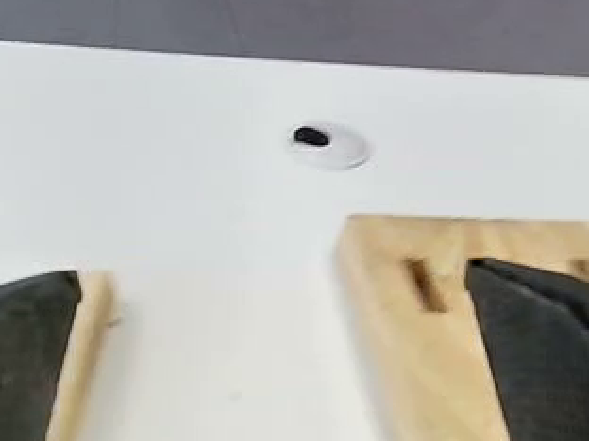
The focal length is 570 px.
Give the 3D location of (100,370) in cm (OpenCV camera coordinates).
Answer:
(-8.6, 6.7, 24.3)

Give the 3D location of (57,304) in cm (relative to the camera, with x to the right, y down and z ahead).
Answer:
(-3.8, 1.4, 8.8)

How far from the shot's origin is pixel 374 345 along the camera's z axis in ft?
0.879

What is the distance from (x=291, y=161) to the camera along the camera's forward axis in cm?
41.4

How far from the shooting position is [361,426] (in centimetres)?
24.6

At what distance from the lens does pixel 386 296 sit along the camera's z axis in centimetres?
27.8

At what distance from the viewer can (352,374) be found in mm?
268

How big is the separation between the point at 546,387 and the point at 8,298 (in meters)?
0.072

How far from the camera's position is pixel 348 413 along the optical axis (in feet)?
0.822

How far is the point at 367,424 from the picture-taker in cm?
24.8

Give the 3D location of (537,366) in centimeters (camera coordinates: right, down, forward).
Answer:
(3.2, 2.0, 7.8)

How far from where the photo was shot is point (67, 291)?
92mm

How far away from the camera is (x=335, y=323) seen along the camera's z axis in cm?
29.3
